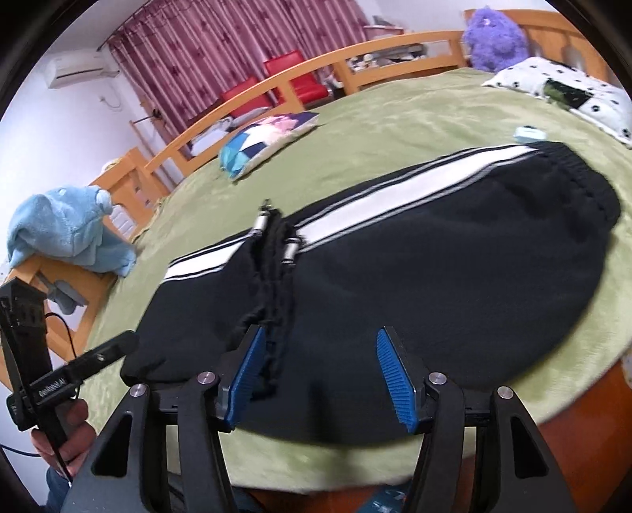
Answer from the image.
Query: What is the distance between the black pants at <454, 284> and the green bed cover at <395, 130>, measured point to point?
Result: 0.458m
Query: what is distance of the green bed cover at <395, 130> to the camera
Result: 0.482m
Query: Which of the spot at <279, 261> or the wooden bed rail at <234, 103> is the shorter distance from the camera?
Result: the spot at <279, 261>
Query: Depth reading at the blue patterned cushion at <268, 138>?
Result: 0.663m
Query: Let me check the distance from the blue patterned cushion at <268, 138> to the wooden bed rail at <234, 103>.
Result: 0.490m
